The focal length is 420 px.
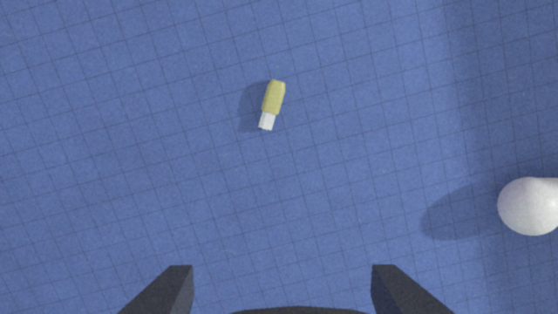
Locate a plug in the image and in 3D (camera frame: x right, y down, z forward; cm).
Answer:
(271, 103), at (-0.6, -4.5, 35.7)

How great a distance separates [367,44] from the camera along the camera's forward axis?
358 millimetres

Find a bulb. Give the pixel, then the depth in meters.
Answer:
(530, 205), 0.351 meters

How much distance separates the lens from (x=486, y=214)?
40.2cm

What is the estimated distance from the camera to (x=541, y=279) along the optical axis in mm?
422

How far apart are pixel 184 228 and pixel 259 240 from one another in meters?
0.073

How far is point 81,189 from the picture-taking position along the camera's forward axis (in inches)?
15.42

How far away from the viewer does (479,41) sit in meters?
0.358

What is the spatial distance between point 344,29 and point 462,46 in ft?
0.335

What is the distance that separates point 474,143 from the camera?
383 mm

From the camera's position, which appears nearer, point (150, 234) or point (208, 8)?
point (208, 8)

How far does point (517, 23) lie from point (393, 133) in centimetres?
13.6

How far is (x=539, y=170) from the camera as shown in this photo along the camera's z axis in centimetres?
39.1

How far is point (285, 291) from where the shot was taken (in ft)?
1.390

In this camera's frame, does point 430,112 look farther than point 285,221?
No

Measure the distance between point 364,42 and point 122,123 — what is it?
0.223 meters

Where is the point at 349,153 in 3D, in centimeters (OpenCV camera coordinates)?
(6.4, -0.3, 38.5)

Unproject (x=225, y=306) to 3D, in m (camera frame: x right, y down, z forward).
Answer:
(-0.054, 0.152, 0.428)

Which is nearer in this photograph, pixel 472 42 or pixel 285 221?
pixel 472 42
